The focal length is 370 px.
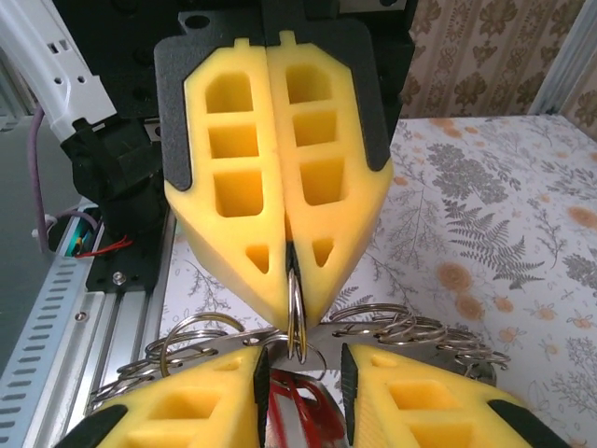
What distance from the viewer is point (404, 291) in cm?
39.8

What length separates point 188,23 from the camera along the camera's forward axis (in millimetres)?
91

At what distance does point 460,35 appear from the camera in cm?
65.4

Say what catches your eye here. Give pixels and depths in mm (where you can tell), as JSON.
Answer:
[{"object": "floral tabletop", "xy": [522, 187], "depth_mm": 537}, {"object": "keyring", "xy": [298, 321]}, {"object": "red-headed key", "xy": [300, 407]}]

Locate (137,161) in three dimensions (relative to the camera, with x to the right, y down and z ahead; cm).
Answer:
(-16.2, -6.1, 35.9)

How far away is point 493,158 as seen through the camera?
0.59 metres

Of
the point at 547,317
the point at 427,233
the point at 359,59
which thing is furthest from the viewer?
the point at 427,233

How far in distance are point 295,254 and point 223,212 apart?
0.02m

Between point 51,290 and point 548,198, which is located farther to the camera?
point 548,198

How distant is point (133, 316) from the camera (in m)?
0.37

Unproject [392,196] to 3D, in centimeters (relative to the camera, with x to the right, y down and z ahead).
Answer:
(12.8, -3.8, 51.1)

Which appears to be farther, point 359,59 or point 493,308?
point 493,308

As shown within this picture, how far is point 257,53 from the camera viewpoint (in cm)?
8.4

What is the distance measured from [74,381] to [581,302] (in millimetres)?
517

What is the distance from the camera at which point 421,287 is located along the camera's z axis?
1.321 feet

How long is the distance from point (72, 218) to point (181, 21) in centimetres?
45.8

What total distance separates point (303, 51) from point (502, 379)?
359 mm

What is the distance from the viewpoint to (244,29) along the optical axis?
0.284 feet
